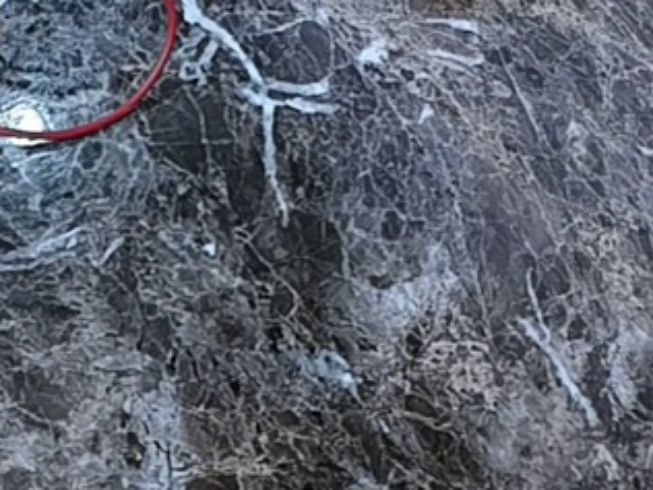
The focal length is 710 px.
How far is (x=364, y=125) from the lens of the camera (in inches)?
9.96

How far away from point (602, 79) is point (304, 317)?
0.554ft

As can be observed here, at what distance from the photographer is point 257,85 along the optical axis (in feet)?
0.82

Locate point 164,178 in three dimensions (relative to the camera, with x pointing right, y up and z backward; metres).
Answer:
(-0.054, 0.022, -0.230)

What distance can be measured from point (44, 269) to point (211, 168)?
65mm

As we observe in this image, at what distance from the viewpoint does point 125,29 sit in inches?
9.65

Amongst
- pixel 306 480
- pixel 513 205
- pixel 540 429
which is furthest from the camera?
pixel 513 205

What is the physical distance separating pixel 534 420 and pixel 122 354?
0.14 metres

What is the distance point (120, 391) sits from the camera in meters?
0.21

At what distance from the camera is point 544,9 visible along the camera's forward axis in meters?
0.29

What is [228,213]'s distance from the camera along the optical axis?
23.1 cm

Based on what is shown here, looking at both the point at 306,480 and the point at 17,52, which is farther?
the point at 17,52

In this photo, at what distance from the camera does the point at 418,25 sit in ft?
0.90

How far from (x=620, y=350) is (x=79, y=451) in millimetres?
190

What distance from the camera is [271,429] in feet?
0.70

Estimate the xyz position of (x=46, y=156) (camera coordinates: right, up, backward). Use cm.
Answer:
(-9.4, 2.9, -22.3)

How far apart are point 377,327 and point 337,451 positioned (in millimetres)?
42

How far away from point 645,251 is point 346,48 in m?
0.14

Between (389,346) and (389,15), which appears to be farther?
(389,15)

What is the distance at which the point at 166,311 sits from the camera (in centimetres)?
21.7

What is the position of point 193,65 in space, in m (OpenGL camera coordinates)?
(-0.048, 0.065, -0.246)

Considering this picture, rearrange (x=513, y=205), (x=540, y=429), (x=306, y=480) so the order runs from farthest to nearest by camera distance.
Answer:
(x=513, y=205) > (x=540, y=429) > (x=306, y=480)
